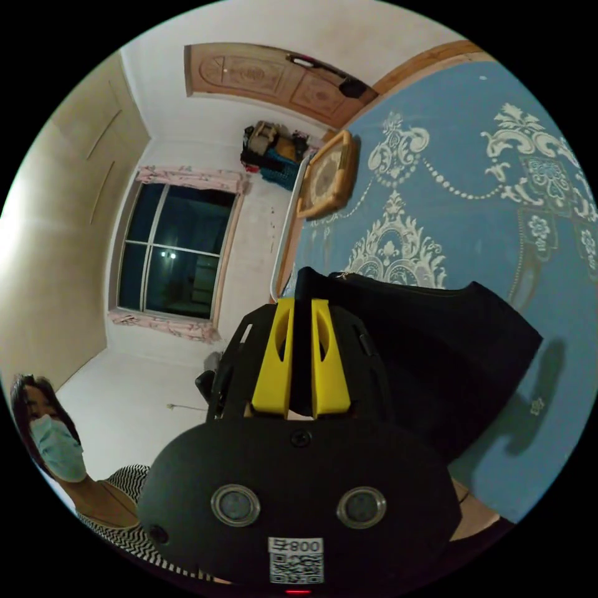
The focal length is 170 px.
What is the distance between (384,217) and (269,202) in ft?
9.383

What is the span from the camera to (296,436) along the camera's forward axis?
0.047 m

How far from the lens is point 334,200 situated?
1.683ft

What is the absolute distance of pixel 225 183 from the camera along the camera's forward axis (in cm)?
223.9

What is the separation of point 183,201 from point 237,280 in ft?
5.941

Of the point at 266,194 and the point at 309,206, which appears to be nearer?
the point at 309,206

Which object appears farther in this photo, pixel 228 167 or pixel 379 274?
pixel 228 167

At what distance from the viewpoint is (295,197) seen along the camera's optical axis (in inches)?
31.26

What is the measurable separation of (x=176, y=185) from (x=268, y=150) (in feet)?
5.531

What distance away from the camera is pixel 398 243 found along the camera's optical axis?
0.331 m

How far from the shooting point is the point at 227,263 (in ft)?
8.714

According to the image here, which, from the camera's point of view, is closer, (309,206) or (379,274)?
(379,274)

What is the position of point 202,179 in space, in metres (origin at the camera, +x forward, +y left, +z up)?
(2.118, 1.582, 2.039)

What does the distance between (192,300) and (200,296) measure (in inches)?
7.34

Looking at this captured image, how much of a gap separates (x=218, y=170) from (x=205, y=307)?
2377 millimetres

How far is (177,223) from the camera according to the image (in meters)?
2.445

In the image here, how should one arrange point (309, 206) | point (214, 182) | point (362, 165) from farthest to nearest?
point (214, 182) > point (309, 206) > point (362, 165)

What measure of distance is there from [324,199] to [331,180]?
7.3cm

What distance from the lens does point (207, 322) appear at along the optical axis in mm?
2860

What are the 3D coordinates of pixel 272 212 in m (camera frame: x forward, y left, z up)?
(2.713, 0.491, 1.610)

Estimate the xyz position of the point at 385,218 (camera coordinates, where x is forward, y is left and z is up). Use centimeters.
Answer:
(36.7, -20.4, 21.3)

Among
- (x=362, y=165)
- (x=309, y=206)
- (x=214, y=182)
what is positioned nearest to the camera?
(x=362, y=165)

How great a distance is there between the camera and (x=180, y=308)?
2.798 metres
